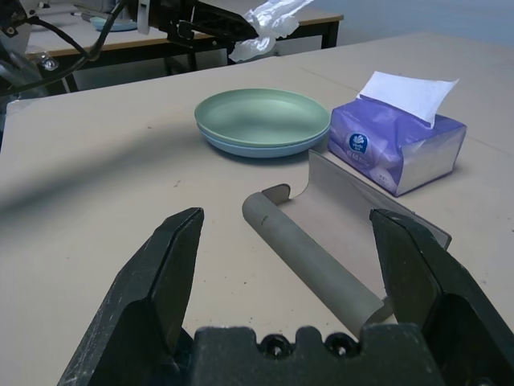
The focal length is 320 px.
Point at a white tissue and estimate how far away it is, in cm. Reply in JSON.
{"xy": [418, 96], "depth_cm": 34.0}
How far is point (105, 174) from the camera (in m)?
0.369
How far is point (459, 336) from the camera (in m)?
0.074
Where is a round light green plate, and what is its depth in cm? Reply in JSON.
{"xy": [249, 117], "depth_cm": 47.8}
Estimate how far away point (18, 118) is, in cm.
49.9
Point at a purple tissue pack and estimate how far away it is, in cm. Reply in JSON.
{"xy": [402, 153], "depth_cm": 31.3}
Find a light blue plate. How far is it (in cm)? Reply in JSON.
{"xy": [234, 149], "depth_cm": 38.5}
